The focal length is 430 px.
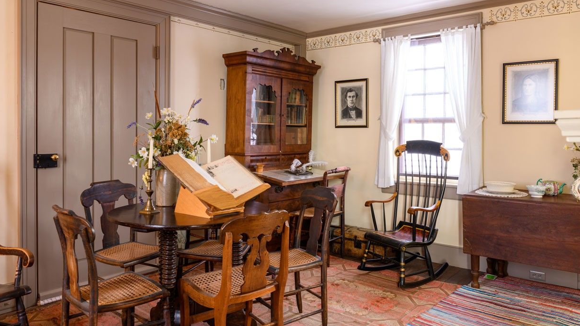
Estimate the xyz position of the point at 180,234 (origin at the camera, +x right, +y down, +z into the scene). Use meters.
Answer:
(-1.03, 0.68, 4.03)

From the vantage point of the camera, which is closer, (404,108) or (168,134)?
(168,134)

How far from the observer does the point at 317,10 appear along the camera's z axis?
14.4 ft

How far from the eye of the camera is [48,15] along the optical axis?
323 centimetres

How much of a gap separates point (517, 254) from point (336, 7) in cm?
280

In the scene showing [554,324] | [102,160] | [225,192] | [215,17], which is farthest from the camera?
[215,17]

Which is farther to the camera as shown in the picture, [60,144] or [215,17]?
[215,17]

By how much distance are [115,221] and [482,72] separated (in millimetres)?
3502

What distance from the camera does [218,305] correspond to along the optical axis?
2.08 m

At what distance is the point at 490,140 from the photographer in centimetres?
405

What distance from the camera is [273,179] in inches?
166

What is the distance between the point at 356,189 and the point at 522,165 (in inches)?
69.5

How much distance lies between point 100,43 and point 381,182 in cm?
306

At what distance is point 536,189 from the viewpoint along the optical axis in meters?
3.46

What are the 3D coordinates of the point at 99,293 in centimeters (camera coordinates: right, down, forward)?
(-95, 66, 214)

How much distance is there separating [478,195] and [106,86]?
3240 millimetres

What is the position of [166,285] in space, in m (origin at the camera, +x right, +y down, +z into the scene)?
(-0.70, 0.70, 2.43)

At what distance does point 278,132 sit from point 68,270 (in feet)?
9.45

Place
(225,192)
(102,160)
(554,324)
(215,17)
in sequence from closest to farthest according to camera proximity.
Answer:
(225,192) < (554,324) < (102,160) < (215,17)

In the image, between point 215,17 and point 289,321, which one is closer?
point 289,321

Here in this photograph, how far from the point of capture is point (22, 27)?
3.10m

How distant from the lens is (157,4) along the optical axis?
3.88 metres

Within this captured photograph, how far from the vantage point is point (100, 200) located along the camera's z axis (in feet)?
9.54
